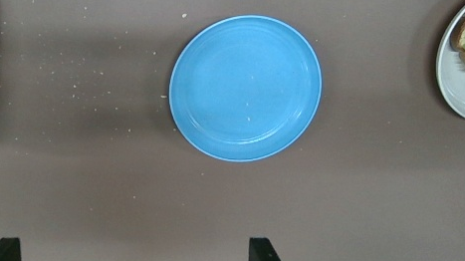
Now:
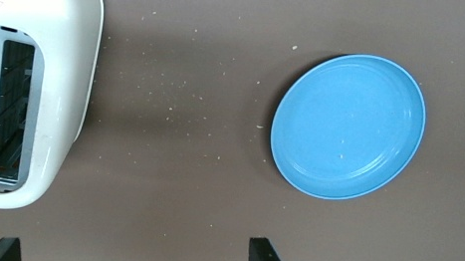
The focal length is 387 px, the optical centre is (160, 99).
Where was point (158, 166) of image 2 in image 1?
[73, 143]
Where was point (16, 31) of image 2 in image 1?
out of view
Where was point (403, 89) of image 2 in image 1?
[296, 46]
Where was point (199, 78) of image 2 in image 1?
[97, 54]
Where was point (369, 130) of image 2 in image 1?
[272, 90]
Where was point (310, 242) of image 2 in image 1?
[234, 206]
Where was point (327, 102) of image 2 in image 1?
[224, 66]
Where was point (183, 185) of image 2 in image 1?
[100, 160]
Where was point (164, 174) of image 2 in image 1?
[80, 150]
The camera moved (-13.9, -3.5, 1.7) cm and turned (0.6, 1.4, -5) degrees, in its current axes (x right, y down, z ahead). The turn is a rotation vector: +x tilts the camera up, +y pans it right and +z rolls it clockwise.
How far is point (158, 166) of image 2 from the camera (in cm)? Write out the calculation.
Match in image 1: (73, 143)
Lens distortion: small
Corrected for the turn = (73, 143) rotated by (-0.6, -1.4, 5) degrees = (59, 139)
Shift in x = 59 - 158 = -99 px
Pixels from centre = 59 - 160 = -101 px
Depth = (focal length * move right - pixels from centre * move ahead) / shift = (387 * (-13.9) - (-101) * 1.7) / (-99) = (-5379.3 - (-171.7)) / (-99) = -5207.6 / (-99) = 52.6 cm
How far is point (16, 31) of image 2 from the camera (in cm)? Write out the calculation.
Match in image 1: out of view, so can't triangulate
Depth ≈ 30.8 cm
